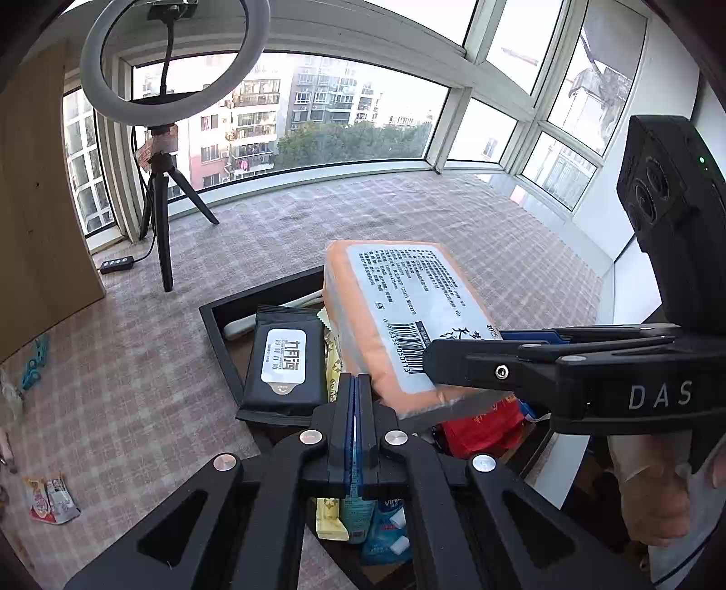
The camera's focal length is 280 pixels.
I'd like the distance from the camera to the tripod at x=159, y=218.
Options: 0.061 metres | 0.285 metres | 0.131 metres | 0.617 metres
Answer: 0.285 metres
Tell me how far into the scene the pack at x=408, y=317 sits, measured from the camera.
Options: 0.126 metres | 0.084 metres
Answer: 0.126 metres
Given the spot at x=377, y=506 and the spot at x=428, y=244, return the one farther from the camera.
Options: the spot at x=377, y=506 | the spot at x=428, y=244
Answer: the spot at x=377, y=506
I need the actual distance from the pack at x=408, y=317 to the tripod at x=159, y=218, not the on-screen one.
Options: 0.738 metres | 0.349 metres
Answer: 0.349 metres
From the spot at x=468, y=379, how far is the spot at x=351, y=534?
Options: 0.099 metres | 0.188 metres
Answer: 0.188 metres
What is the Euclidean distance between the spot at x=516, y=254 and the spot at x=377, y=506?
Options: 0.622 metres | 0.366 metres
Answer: 0.622 metres
